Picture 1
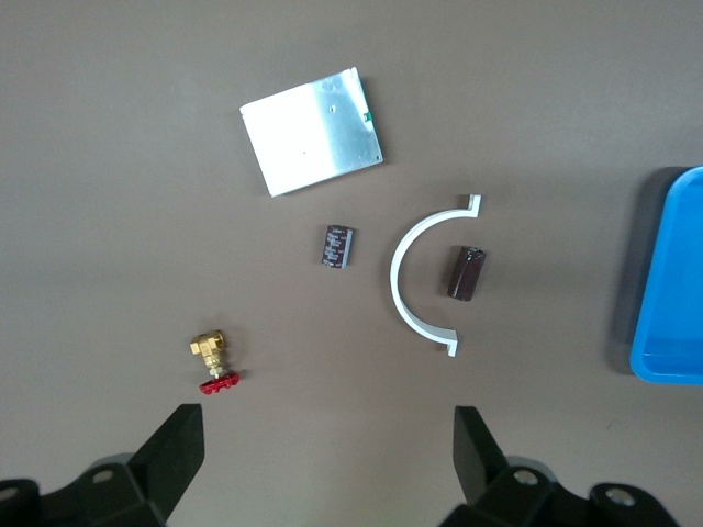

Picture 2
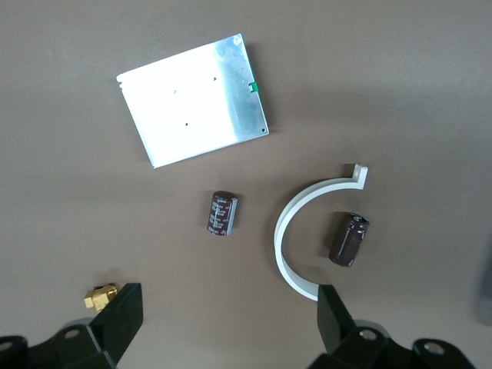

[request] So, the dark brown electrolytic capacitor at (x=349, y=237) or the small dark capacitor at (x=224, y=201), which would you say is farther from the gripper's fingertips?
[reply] the dark brown electrolytic capacitor
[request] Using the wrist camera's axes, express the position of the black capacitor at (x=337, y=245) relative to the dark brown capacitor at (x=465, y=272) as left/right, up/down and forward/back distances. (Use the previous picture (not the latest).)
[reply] 14.8 cm left, 3.2 cm up and 0.5 cm back
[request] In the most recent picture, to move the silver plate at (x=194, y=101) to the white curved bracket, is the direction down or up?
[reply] down
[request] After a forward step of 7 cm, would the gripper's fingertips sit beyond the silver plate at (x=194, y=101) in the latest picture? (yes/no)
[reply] no
